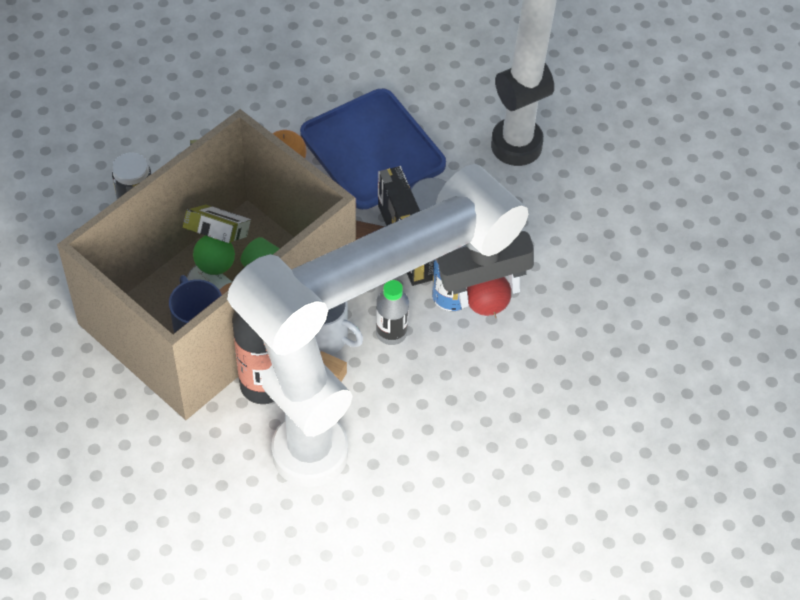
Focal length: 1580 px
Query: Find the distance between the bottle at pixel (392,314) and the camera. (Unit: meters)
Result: 2.49
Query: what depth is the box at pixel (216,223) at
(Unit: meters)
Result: 2.51
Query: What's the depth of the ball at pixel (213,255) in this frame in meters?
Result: 2.52
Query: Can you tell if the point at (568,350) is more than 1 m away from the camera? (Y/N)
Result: Y
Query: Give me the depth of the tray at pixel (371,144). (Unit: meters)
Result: 2.80
